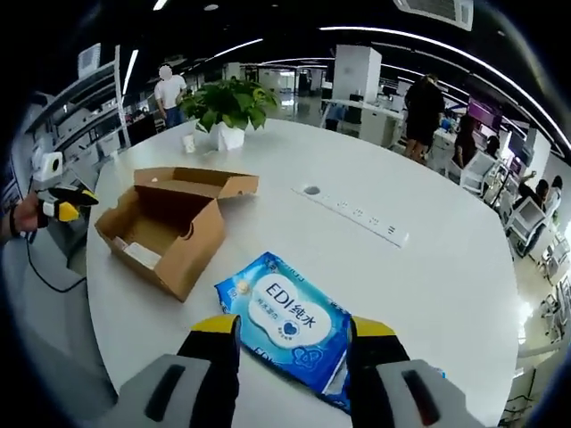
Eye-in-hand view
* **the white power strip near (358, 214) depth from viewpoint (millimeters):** 404
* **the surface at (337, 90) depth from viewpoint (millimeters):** 4329
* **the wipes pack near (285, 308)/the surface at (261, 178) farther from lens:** surface at (261, 178)
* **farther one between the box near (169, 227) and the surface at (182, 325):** box near (169, 227)
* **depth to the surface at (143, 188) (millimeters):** 342
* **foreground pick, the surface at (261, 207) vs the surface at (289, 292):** surface at (289, 292)
